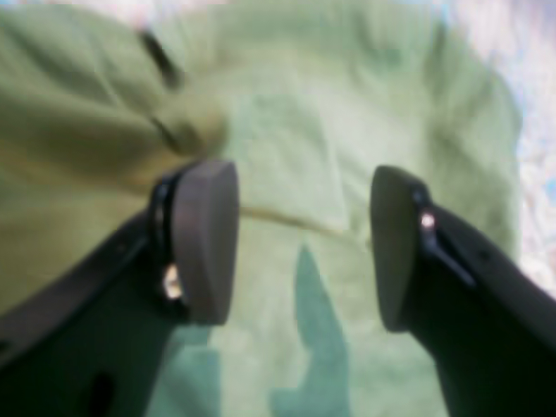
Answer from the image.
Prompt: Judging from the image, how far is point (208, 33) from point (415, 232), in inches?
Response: It comes to 8.1 in.

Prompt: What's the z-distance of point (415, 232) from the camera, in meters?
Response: I'd estimate 0.083 m.

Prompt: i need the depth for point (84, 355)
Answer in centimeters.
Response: About 6.5 cm.

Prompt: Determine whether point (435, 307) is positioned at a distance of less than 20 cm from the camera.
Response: Yes

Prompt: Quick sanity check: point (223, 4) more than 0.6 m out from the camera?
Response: No

